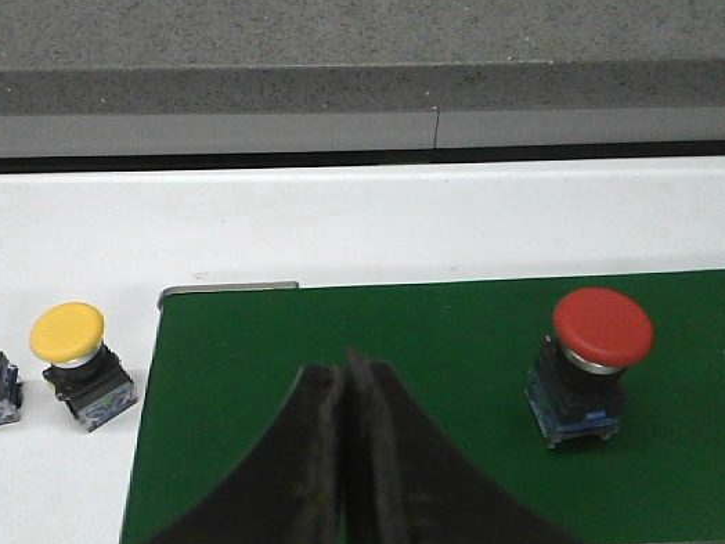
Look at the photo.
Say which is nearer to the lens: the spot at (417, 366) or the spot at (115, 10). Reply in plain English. the spot at (417, 366)
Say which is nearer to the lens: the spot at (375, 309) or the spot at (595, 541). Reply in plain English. the spot at (595, 541)
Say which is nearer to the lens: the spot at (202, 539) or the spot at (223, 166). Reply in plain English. the spot at (202, 539)
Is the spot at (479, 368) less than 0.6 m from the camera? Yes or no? yes
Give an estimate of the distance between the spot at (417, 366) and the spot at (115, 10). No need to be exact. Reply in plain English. The distance is about 0.39 m.
